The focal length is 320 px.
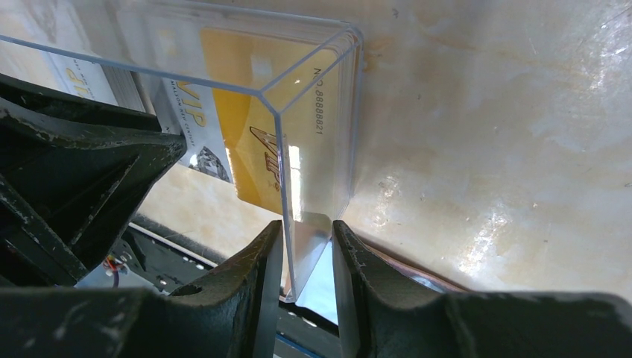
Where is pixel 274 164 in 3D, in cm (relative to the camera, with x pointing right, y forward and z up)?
(-1.8, 14.1, 0.7)

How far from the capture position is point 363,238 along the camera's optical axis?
0.185 meters

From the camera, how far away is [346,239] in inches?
4.52

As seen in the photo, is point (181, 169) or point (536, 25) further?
point (181, 169)

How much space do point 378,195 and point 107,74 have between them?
0.512ft

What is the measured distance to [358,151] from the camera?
149 mm

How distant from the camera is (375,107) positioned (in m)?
0.131

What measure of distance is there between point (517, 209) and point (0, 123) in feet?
0.561

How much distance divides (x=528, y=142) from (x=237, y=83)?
10.8cm

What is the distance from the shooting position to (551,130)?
10.7cm

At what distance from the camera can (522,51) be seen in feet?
0.319

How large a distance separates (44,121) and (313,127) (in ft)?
0.275

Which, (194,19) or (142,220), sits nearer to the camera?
(194,19)

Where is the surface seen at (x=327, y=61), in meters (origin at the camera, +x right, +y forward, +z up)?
(0.004, 0.102, 0.038)

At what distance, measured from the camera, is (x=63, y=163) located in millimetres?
110

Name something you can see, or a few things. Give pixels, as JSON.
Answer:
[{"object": "clear box", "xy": [317, 112]}]

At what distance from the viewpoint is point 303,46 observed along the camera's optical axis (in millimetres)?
102

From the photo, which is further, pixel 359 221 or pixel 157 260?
pixel 157 260
